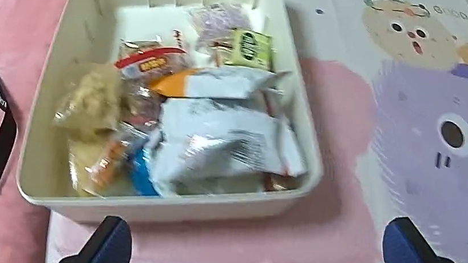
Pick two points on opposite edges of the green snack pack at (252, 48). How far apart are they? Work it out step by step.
Real size ≈ 4.4 cm
Endpoints: (232, 46), (271, 51)
Apparent size = sqrt((271 - 232)^2 + (51 - 46)^2) = 39 px
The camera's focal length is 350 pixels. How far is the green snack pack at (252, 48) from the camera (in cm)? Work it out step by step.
Distance from the camera = focal length * real size / apparent size = 350 * 4.4 / 39 = 39.5 cm
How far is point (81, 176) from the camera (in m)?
0.289
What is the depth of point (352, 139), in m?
0.388
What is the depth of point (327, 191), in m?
0.352
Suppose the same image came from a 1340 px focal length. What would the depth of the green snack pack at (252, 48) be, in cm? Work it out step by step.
Distance from the camera = focal length * real size / apparent size = 1340 * 4.4 / 39 = 151.2 cm
